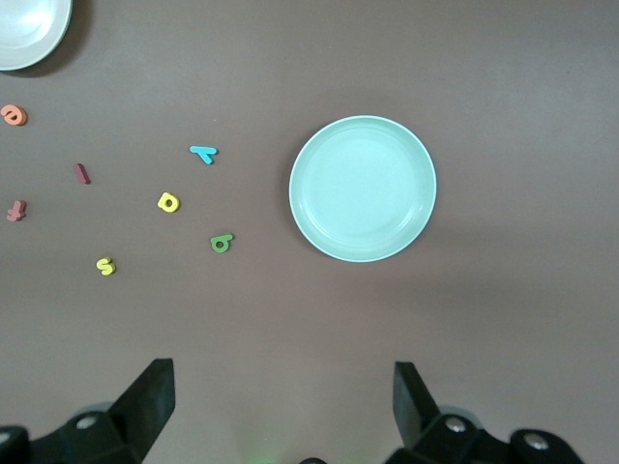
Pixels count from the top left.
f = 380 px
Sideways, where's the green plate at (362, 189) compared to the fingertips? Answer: 8.5 cm right.
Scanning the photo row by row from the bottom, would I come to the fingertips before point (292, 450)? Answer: No.
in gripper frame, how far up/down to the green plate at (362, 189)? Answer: 7.8 cm up.
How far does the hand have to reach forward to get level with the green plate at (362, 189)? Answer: 37.2 cm.
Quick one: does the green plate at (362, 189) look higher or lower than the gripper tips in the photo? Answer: Higher.
